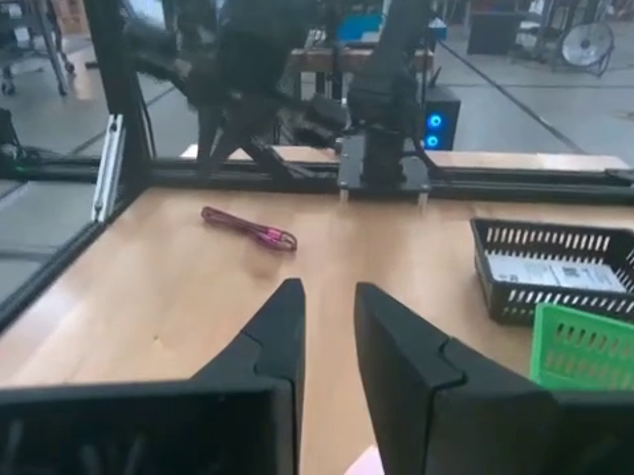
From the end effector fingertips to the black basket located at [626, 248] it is 42.3 centimeters.
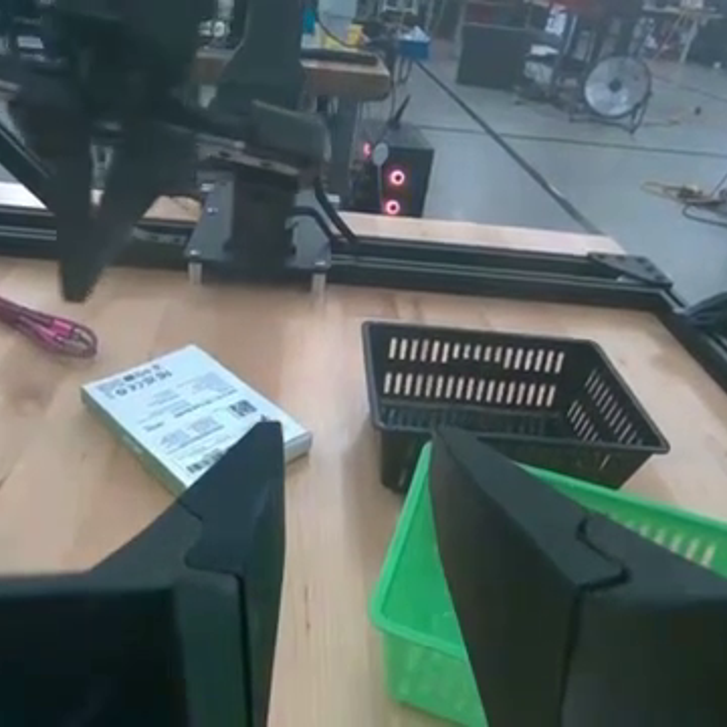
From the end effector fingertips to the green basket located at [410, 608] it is 19.4 centimeters.
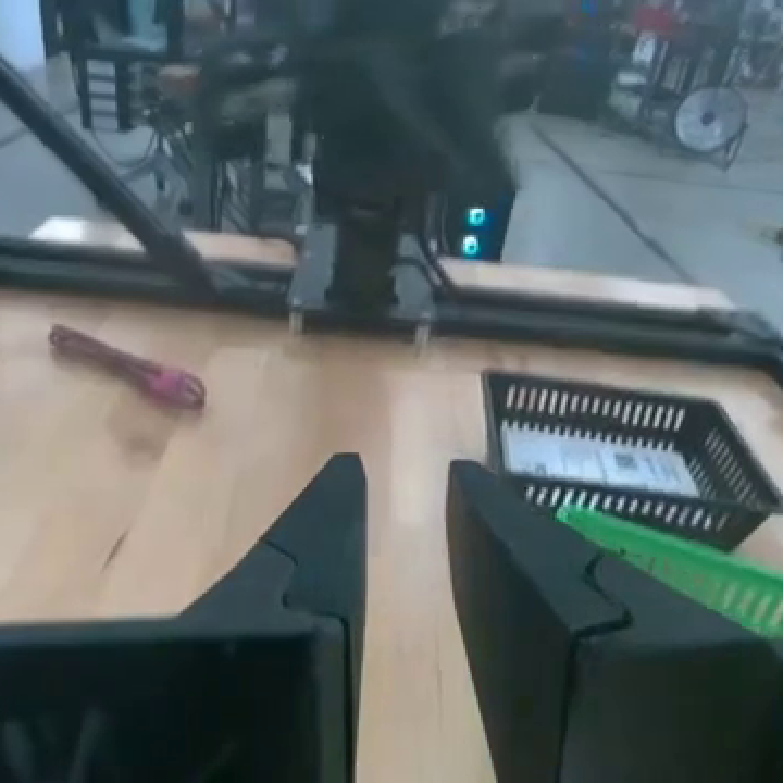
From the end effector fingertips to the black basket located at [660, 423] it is 38.8 centimeters.
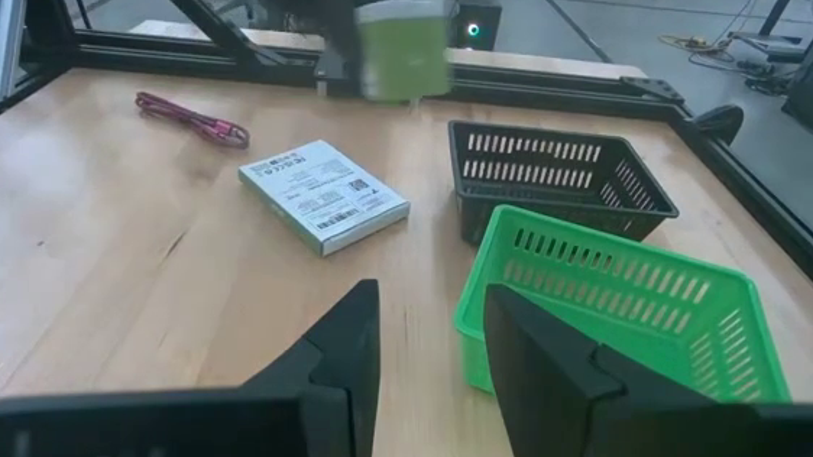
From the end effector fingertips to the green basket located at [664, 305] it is 24.3 centimeters.
